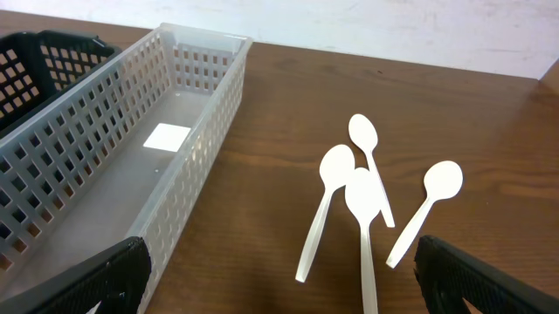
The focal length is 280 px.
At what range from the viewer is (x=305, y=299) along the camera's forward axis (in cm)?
22.1

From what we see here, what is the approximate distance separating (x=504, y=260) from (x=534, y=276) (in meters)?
0.024

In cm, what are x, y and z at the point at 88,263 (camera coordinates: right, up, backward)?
(-4.8, -2.8, -7.2)

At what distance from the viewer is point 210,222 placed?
0.261 metres

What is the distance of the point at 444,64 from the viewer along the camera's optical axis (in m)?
0.581

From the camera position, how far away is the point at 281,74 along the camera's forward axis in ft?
1.596

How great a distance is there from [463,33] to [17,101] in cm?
71.3

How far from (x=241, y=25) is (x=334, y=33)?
0.184 metres

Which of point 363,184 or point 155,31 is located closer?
point 363,184

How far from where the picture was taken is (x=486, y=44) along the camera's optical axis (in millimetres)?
549

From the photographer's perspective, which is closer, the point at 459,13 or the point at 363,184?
the point at 363,184

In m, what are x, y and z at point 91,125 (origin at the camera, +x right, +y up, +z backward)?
(-0.178, 0.029, -0.270)

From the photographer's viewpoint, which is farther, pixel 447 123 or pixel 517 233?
pixel 447 123

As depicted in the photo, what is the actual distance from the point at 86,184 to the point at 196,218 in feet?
0.367

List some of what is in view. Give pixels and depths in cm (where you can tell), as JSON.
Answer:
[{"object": "spoons", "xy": [307, 256], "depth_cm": 24.8}, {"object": "clear basket", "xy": [122, 174]}]

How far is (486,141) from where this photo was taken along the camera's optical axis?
408mm

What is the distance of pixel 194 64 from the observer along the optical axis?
379 millimetres

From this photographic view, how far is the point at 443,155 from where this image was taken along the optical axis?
14.69 inches
